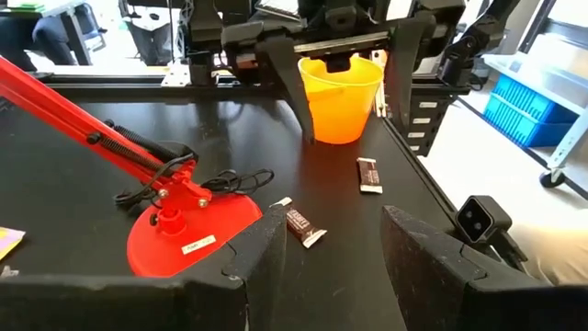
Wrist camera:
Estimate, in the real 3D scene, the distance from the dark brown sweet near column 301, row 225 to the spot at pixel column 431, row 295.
My estimate is 29.9 centimetres.
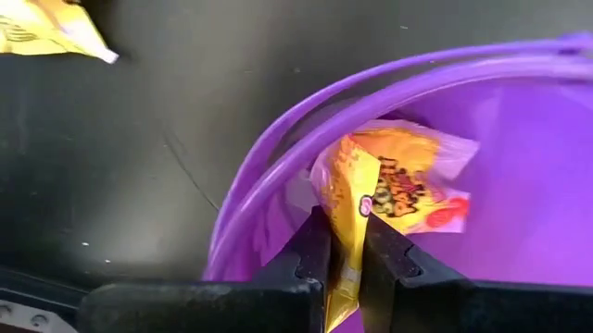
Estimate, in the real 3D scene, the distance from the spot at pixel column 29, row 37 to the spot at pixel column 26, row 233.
My estimate is 12.0 centimetres.
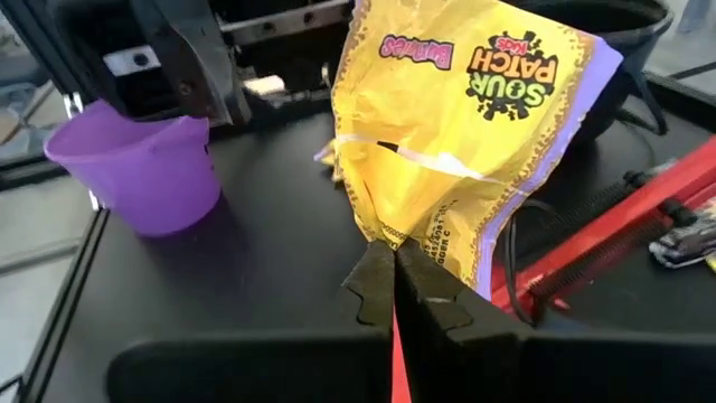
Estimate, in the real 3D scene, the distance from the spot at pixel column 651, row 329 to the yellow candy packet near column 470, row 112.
My estimate is 26.0 centimetres.
